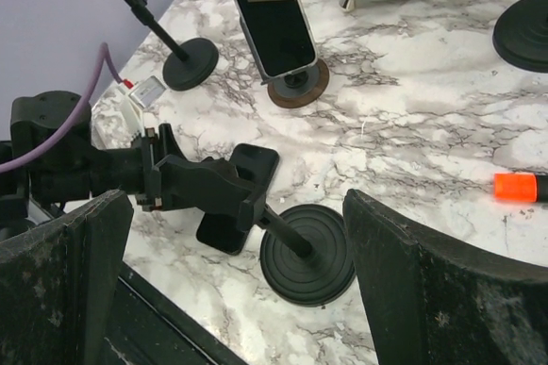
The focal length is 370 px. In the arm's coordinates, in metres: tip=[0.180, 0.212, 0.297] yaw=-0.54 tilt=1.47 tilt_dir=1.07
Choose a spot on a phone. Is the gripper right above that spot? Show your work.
Phone: pixel (257, 166)
Going straight down, the gripper lands at: (364, 317)
Error right in the image ≈ -0.103 m
Error up in the image ≈ 0.193 m
Image right, in the arm's axes = (cos(yaw), sin(yaw)) = (cos(-0.54), sin(-0.54)) = (0.858, -0.514)
Image up, in the arm's axes = (-sin(yaw), cos(yaw)) = (0.514, 0.858)
Move = error right × image right + error up × image up = -0.103 × (0.858, -0.514) + 0.193 × (0.514, 0.858) = (0.011, 0.219) m
New position = tip + move = (0.180, 0.212) + (0.011, 0.219) = (0.191, 0.431) m
Distance to move = √(0.011² + 0.219²) = 0.219 m
Lined up (within 0.02 m)? 0.219 ≥ 0.02, so no
